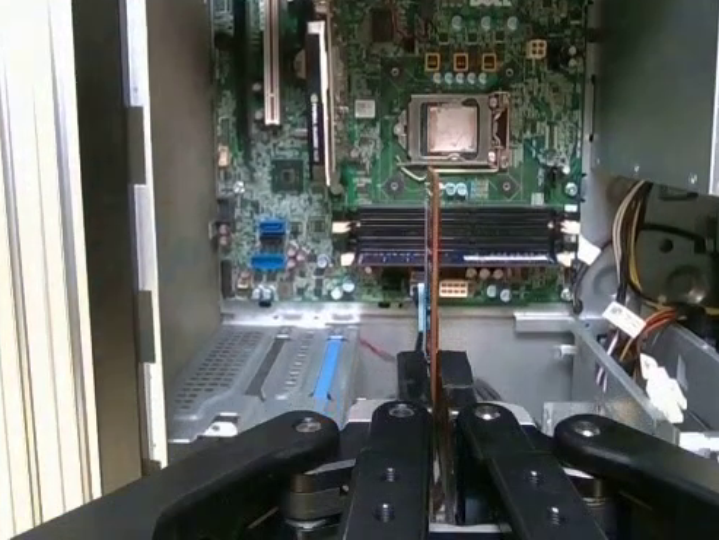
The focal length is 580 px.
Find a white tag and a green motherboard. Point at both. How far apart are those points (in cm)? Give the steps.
White tag: pixel (619, 314), depth ≈ 37.1 cm
Green motherboard: pixel (457, 62), depth ≈ 37.2 cm
Gap in the image plane ≈ 19.4 cm
Depth gap = 37.2 - 37.1 = 0.1 cm
Straight-line distance = √(gap in the image plane² + depth gap²) = √(19.4² + 0.1²) = 19.4 cm
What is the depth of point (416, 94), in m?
0.380
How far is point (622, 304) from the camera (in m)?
0.388
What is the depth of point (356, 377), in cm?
36.8
